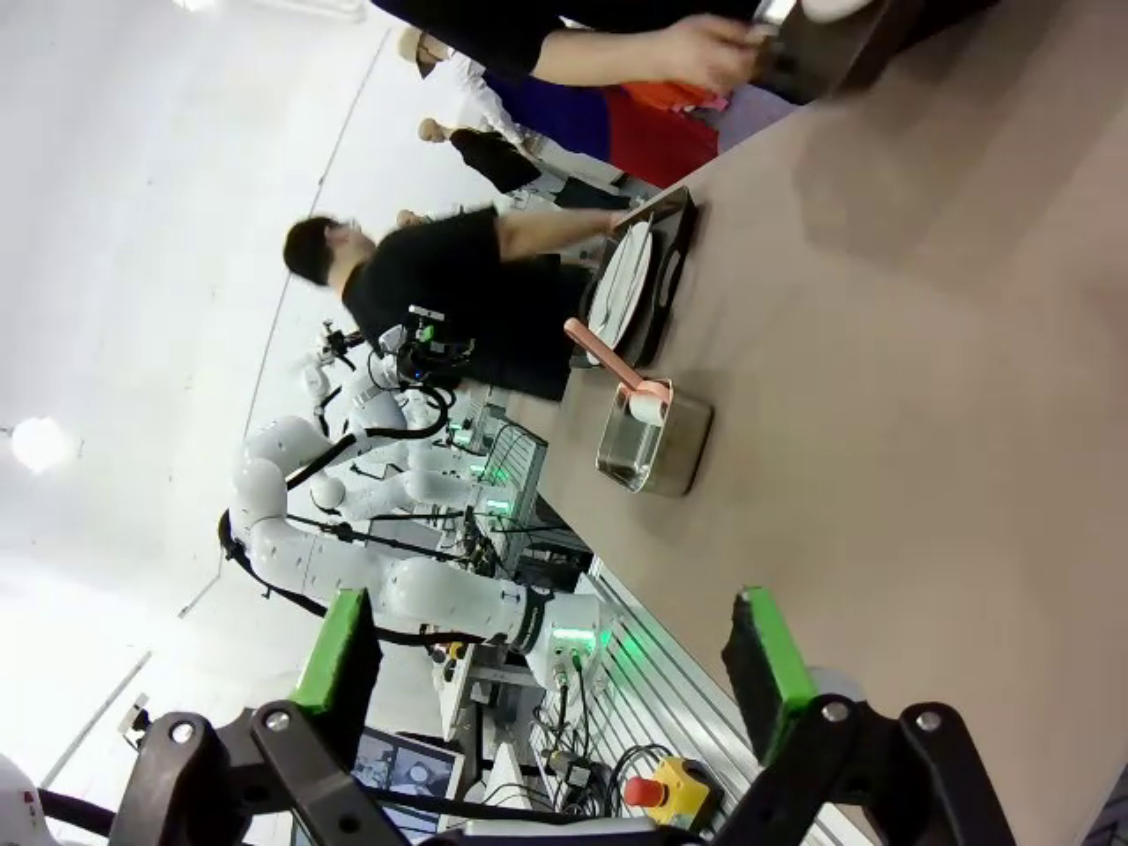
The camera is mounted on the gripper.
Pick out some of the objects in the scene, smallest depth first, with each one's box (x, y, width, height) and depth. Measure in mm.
red emergency stop button: [624, 777, 42, 30]; 657 mm
metal container: [596, 379, 116, 118]; 816 mm
white plate: [589, 222, 63, 125]; 1081 mm
computer monitor: [291, 728, 173, 118]; 1198 mm

